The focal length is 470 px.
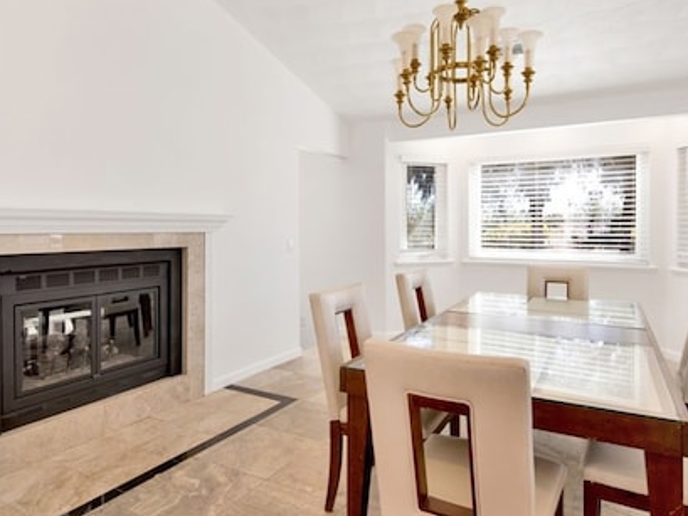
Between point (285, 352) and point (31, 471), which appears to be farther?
point (285, 352)

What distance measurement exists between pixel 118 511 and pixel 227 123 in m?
2.68

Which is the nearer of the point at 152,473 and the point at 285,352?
the point at 152,473

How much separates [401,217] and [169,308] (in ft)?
8.71

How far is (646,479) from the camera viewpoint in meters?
1.33

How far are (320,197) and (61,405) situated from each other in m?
3.25

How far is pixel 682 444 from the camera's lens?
1199mm

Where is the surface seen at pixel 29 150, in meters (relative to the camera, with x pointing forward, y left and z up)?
(2.63, 1.70, 0.60)

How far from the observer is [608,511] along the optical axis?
6.95 feet

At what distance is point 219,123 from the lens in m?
3.68

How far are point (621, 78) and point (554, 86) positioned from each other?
51 centimetres

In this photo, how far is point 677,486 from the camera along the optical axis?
1.24 metres

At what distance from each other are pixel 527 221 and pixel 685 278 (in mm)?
1510

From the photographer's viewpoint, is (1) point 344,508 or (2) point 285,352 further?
(2) point 285,352

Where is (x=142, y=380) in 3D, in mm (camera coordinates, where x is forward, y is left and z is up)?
(3386, 1378, -835)

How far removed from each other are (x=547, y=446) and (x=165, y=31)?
3.67m

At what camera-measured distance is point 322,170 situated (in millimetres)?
5348

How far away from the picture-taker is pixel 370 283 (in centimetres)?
517

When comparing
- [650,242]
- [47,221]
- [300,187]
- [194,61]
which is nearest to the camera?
[47,221]

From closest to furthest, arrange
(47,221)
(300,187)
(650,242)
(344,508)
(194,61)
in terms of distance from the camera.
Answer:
1. (344,508)
2. (47,221)
3. (194,61)
4. (650,242)
5. (300,187)

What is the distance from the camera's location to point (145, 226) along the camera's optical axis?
315cm

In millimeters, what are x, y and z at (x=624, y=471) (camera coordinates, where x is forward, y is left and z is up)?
(1518, -928, -699)

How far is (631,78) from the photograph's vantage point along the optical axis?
353 cm
